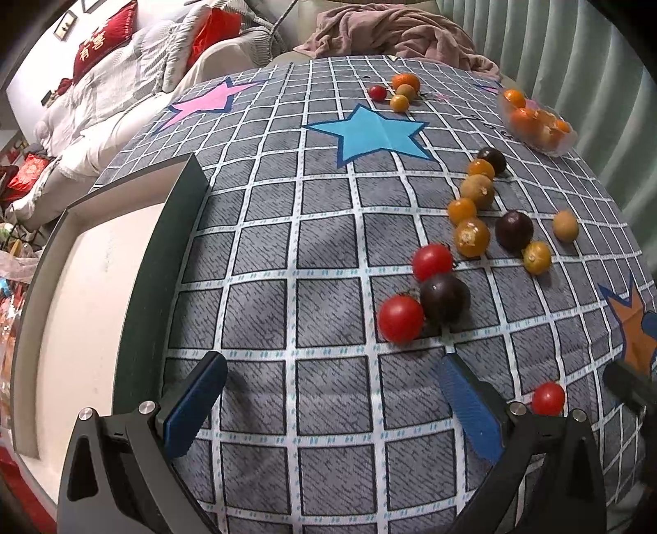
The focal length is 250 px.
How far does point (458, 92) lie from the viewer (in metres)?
0.290

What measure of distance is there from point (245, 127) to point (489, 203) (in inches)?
9.95

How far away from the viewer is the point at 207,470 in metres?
0.088

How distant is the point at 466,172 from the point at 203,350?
23.0 centimetres

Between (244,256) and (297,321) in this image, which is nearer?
(297,321)

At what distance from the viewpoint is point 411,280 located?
0.132 meters

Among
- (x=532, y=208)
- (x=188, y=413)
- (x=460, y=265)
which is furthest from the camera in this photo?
(x=532, y=208)

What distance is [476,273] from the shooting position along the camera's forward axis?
0.132 m

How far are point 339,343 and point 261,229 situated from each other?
0.284 ft

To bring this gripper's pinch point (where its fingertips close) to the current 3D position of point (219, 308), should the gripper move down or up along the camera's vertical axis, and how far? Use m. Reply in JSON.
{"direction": "up", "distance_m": 0.019}

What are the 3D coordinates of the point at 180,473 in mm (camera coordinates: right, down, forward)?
(-78, 100, 85)

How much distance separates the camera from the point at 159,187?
0.571 ft

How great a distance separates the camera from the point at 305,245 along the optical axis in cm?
14.6

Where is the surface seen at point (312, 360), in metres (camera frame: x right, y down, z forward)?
(-0.009, 0.037, 0.115)

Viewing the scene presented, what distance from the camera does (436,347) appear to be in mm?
114

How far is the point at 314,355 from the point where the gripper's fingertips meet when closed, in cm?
1.7

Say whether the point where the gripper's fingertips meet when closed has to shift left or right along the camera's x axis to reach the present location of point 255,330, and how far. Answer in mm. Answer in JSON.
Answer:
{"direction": "left", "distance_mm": 38}

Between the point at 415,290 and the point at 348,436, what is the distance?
0.264 feet

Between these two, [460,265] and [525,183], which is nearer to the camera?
[460,265]

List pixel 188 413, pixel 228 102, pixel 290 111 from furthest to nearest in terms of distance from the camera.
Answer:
pixel 228 102, pixel 290 111, pixel 188 413

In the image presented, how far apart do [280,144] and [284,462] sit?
23.7 centimetres

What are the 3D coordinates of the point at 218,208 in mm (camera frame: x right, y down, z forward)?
(-84, -54, 169)

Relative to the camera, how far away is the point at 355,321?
4.84 inches

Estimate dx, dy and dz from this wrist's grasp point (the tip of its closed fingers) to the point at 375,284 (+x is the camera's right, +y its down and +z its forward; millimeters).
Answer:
(24, -33, 2)

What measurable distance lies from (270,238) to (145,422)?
12.1 centimetres

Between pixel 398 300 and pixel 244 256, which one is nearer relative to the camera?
pixel 398 300

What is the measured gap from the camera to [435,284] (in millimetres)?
108
